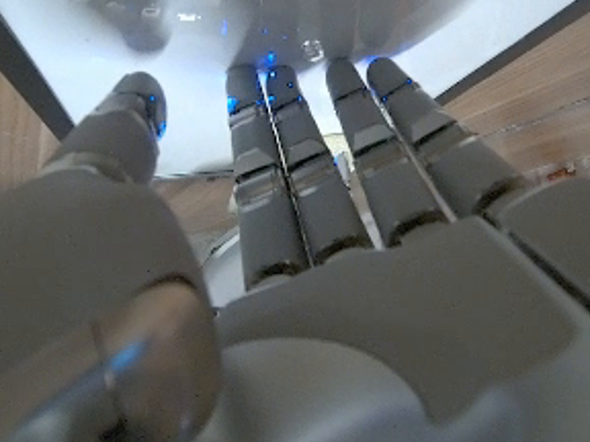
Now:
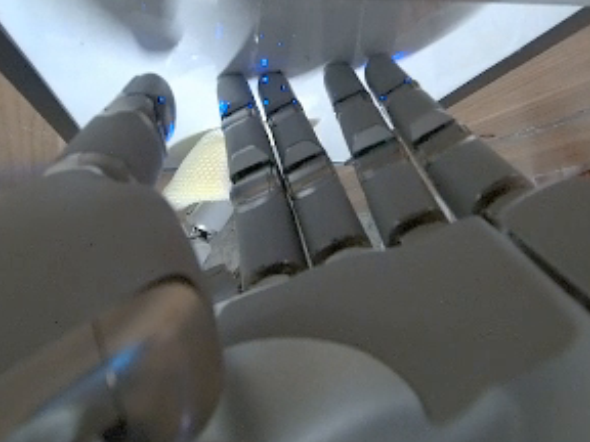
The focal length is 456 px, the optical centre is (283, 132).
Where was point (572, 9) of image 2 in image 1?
out of view
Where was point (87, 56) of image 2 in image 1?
[84, 45]
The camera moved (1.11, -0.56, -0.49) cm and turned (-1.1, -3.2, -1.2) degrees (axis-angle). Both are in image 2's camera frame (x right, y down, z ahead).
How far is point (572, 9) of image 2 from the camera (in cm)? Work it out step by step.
Match in image 1: out of view, so can't triangulate
Depth ≈ 16.7 cm
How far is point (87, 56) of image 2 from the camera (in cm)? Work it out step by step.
Match in image 1: (84, 45)
Lens distortion: small, but non-square pixels can throw off triangulation
Depth ≈ 14.9 cm
